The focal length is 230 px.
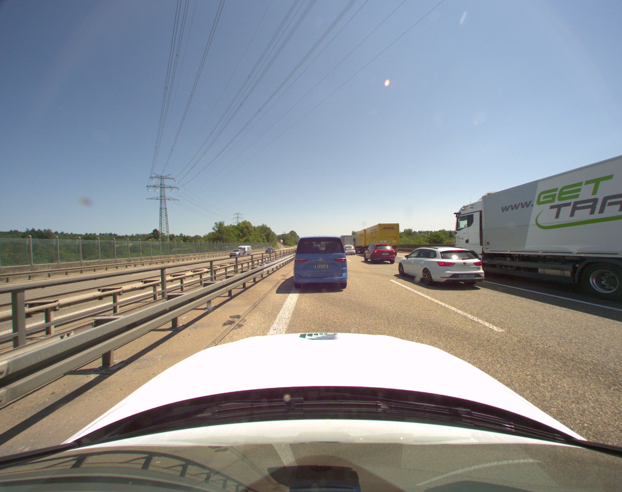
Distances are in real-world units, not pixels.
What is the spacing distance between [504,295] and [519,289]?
5.07ft

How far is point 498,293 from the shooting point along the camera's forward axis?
7035 millimetres

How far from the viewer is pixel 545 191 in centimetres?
759

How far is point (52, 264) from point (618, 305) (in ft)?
114

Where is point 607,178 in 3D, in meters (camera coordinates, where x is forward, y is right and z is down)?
(6.03, 7.56, -1.69)

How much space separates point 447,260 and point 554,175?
4.02m

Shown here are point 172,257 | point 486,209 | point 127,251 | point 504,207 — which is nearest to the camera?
point 504,207

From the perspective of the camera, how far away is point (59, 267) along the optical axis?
21.6 metres

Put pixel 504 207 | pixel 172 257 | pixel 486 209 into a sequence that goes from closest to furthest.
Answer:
pixel 504 207 → pixel 486 209 → pixel 172 257

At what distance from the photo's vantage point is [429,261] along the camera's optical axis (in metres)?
8.70

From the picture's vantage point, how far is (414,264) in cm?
985

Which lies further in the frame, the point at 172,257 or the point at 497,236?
the point at 172,257

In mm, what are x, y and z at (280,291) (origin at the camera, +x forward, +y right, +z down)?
(7875, -1167, 1556)

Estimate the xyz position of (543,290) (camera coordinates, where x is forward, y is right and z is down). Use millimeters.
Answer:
(7406, 7255, 1429)

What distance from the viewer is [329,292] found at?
7.54m

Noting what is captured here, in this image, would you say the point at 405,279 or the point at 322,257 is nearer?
the point at 322,257

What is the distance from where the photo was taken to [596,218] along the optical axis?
621 centimetres

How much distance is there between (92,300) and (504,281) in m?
13.1

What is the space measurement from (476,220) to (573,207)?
415 centimetres

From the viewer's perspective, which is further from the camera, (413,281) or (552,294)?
(413,281)

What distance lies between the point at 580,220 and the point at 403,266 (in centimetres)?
578

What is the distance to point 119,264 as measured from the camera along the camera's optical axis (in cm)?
2669

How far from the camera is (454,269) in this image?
7.87m
